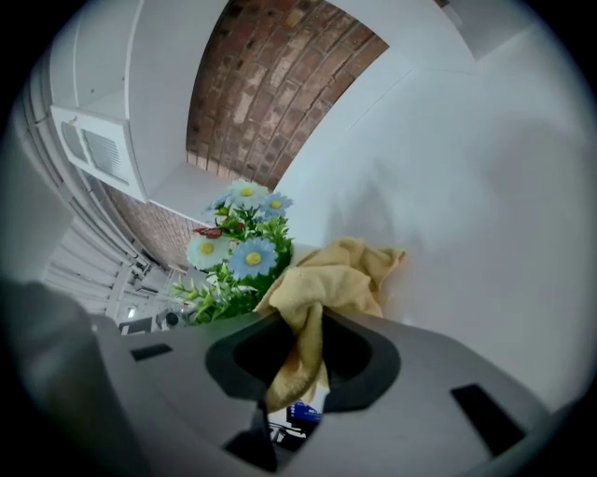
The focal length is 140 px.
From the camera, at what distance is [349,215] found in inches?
8.96

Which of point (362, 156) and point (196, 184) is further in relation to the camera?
point (196, 184)

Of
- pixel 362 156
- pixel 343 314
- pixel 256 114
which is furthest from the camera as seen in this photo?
pixel 256 114

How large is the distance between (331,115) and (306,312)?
1.557 ft

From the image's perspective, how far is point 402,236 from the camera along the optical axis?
0.138 meters

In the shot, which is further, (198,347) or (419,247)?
(419,247)

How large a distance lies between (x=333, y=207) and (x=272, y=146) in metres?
0.410

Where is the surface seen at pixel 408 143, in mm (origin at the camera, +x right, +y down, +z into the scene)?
(162, -147, 162)

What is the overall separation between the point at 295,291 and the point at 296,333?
3.5 centimetres

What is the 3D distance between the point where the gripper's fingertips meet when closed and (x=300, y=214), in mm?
341

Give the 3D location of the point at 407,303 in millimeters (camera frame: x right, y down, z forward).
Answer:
(93, 58, 103)

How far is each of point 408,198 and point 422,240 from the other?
59 millimetres

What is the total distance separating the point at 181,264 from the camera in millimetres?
2090

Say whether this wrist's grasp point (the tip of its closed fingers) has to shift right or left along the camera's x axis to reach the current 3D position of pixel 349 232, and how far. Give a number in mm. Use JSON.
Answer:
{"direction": "right", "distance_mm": 80}

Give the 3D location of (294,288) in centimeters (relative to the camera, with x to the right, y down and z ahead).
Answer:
(-0.6, 3.6, 9.7)

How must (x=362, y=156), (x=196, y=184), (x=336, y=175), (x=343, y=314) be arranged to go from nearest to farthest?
(x=343, y=314), (x=362, y=156), (x=336, y=175), (x=196, y=184)

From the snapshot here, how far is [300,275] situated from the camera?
0.103 meters

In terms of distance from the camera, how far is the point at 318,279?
0.103m

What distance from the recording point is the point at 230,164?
0.564 m

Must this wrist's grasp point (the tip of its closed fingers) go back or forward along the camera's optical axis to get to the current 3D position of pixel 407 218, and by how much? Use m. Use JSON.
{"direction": "forward", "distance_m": 0.034}

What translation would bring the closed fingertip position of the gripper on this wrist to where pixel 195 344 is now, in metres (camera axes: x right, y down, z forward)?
(-0.038, -0.009, -0.065)

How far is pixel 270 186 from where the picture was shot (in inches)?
26.07

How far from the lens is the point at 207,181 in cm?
49.9

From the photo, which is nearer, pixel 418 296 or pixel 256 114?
pixel 418 296

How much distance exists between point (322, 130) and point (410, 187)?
353 mm

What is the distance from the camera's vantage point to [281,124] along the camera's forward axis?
419mm

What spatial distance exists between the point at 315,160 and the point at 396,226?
1.310 feet
